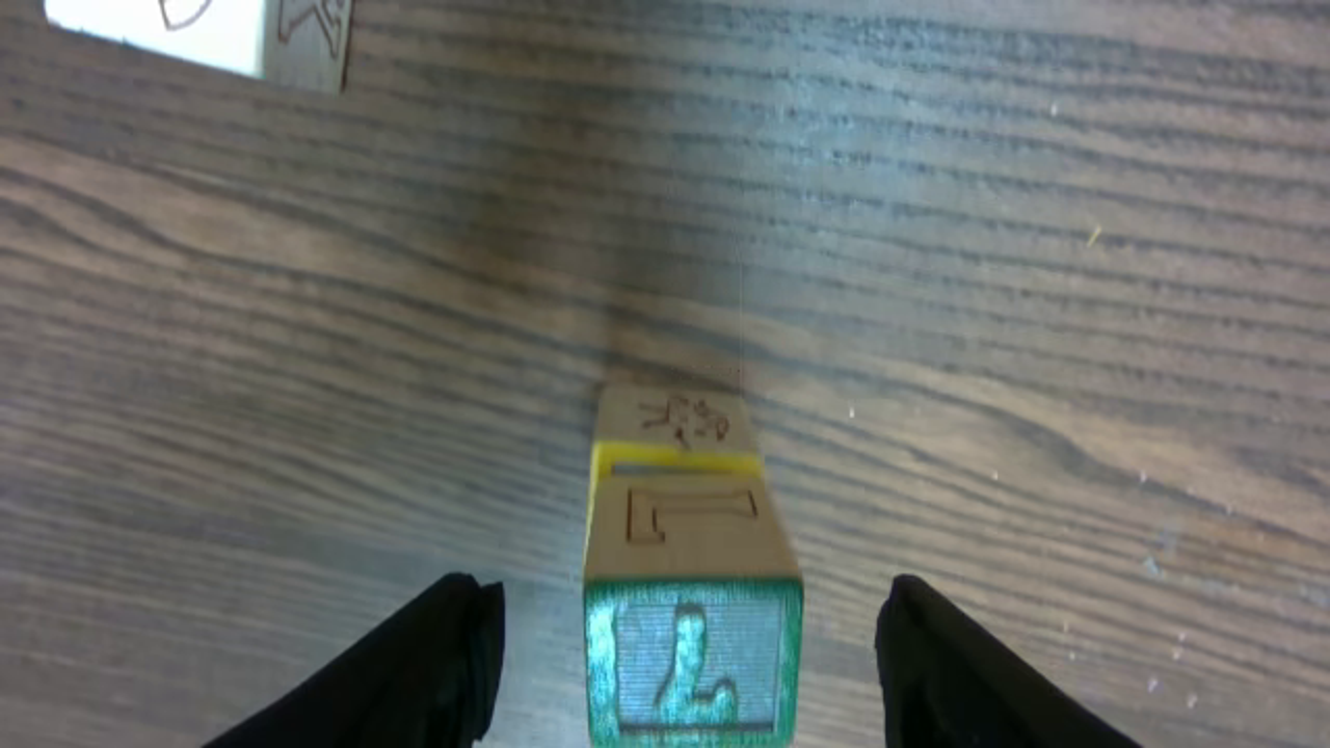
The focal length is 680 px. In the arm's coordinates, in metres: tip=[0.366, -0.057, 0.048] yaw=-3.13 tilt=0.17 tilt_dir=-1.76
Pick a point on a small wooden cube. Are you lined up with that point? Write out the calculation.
Small wooden cube: at (690, 572)
Going straight down, the gripper lands at: (661, 614)
Offset right in the image: about 0.003 m
Offset up in the image: about 0.009 m
Image right, in the arm's axes = (cos(yaw), sin(yaw)) = (cos(-3.13), sin(-3.13)) = (-1.000, -0.012)
Image up, in the arm's axes = (-sin(yaw), cos(yaw)) = (0.012, -1.000)
Move = offset right * image right + offset up * image up = 0.003 * (-1.000, -0.012) + 0.009 * (0.012, -1.000) = (-0.003, -0.009) m
New position = tip + move = (0.366, -0.057) + (-0.003, -0.009) = (0.363, -0.066) m
Distance to move = sqrt((-0.003)^2 + (-0.009)^2) = 0.009 m
Lined up (within 0.02 m)? 0.009 < 0.02, so yes
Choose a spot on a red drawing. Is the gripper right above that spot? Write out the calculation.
Red drawing: at (686, 414)
Going straight down, the gripper lands at: (661, 614)
Offset right in the image: about 0.005 m
Offset up in the image: about 0.015 m
Image right, in the arm's axes = (cos(yaw), sin(yaw)) = (cos(-3.13), sin(-3.13)) = (-1.000, -0.012)
Image up, in the arm's axes = (-sin(yaw), cos(yaw)) = (0.012, -1.000)
Move = offset right * image right + offset up * image up = 0.005 * (-1.000, -0.012) + 0.015 * (0.012, -1.000) = (-0.005, -0.015) m
New position = tip + move = (0.366, -0.057) + (-0.005, -0.015) = (0.361, -0.072) m
Distance to move = sqrt((-0.005)^2 + (-0.015)^2) = 0.016 m
Lined up (within 0.02 m)? 0.016 < 0.02, so yes
